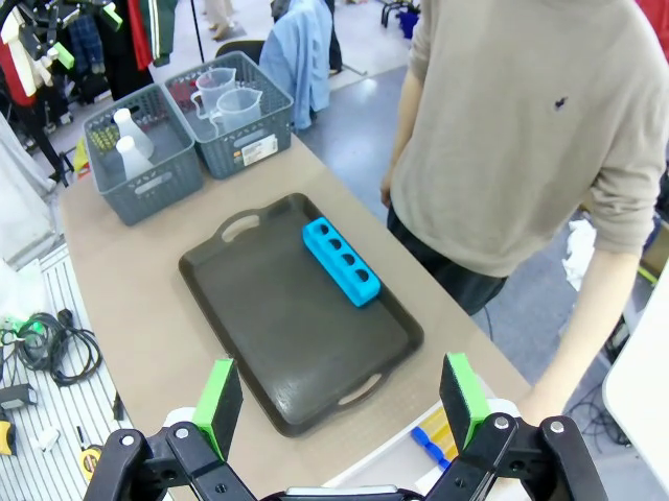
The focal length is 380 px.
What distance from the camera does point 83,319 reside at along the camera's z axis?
765 millimetres

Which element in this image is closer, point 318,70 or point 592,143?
point 592,143

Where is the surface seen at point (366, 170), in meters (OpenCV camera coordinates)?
(0.173, -0.481, 2.056)

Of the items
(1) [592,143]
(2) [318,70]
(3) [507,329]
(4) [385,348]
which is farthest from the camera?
(2) [318,70]

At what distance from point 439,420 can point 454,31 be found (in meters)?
0.587

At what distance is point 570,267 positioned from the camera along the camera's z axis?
5.618ft

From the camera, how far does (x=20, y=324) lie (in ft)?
2.286

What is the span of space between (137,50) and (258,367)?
160.0 centimetres

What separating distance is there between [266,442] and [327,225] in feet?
1.252

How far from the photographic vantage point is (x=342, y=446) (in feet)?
1.773

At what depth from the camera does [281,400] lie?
22.62 inches

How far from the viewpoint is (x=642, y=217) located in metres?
0.382

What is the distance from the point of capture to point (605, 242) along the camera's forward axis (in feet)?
1.422

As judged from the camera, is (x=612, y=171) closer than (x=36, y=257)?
Yes

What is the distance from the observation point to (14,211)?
1.450m

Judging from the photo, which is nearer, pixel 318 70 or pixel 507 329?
pixel 507 329

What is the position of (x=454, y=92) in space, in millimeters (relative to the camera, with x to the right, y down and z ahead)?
(177, -246, 510)

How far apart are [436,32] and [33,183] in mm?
2332

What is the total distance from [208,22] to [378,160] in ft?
7.725

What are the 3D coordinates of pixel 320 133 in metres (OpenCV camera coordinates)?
(-0.088, -0.751, 2.206)

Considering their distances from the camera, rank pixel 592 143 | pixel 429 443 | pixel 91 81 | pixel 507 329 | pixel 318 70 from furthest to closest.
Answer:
pixel 91 81, pixel 318 70, pixel 507 329, pixel 429 443, pixel 592 143

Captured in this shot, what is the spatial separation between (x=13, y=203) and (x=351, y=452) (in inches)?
77.58

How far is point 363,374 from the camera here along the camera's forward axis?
23.54 inches
